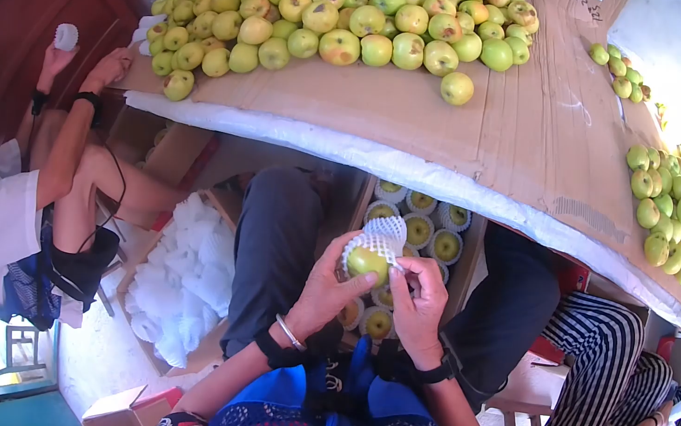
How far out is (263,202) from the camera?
361 mm

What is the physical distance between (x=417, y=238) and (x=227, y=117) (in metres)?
0.484

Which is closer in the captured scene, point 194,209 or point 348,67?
point 348,67

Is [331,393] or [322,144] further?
[322,144]

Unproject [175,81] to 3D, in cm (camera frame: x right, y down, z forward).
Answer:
(-31.6, -25.7, 44.0)

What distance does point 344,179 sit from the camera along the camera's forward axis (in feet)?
2.690

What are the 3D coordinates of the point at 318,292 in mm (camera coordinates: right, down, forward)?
(-26, 92, 323)

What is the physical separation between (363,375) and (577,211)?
445 mm

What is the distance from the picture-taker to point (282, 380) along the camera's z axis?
0.271 meters

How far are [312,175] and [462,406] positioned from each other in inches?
26.23

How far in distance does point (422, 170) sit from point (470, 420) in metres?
0.370

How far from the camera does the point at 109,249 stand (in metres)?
0.655

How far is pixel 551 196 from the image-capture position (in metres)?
0.384

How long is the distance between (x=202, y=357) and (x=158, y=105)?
0.556 m

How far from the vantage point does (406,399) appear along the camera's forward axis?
0.273m

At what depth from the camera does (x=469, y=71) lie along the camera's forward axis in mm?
466

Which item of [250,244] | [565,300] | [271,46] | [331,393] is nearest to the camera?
[331,393]

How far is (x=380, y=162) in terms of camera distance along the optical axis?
43.0 cm

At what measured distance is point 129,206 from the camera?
0.617 meters

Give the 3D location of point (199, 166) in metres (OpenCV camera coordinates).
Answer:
(-0.481, -0.165, 0.887)

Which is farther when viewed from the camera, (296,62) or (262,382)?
(296,62)

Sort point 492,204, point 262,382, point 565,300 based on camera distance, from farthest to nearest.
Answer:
point 565,300
point 492,204
point 262,382

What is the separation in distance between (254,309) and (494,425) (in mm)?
879
